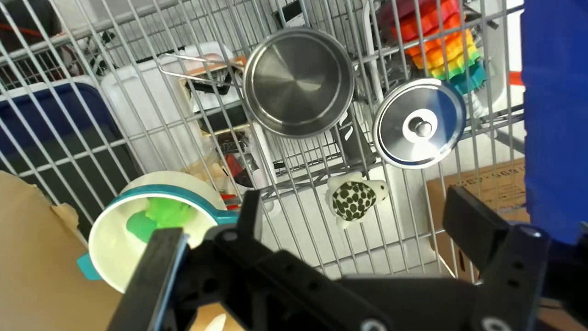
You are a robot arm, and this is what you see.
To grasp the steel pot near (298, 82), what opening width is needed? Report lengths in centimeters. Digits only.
10.3
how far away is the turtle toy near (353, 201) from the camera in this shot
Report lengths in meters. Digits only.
0.359
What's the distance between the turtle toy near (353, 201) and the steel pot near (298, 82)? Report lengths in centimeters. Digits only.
13.7
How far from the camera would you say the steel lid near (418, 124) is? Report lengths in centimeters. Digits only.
35.1
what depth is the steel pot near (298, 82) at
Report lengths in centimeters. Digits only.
31.9
